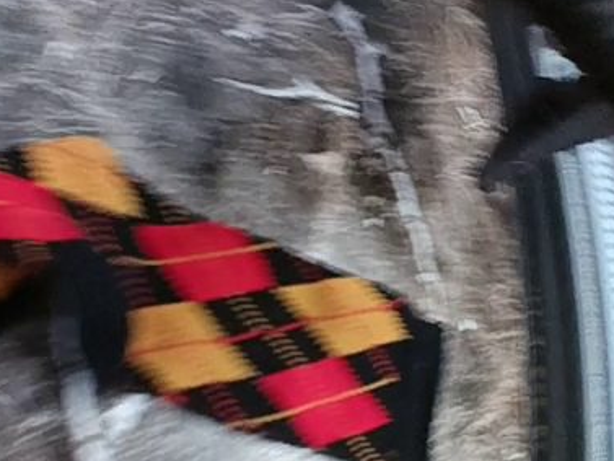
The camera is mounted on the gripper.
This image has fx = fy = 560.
Taking depth into account, the spot at pixel 57,108 and the spot at pixel 362,82 are 6.3in apart.
Comparing the spot at pixel 362,82 with the spot at pixel 113,225, the nearer to the camera is the spot at pixel 113,225.
The camera depth at the spot at pixel 57,108 is 8.3in.
Seen from the camera, the spot at pixel 295,220 lies at a depth of 9.7in.
The range from the camera to the spot at pixel 108,258 is 7.6in.
By my estimate, the spot at pixel 430,354 is 10.0in from the camera.
The z-distance from the camera to the spot at pixel 188,214 is 8.6in.
The spot at pixel 295,220 and the spot at pixel 430,354 are 3.5in apart.
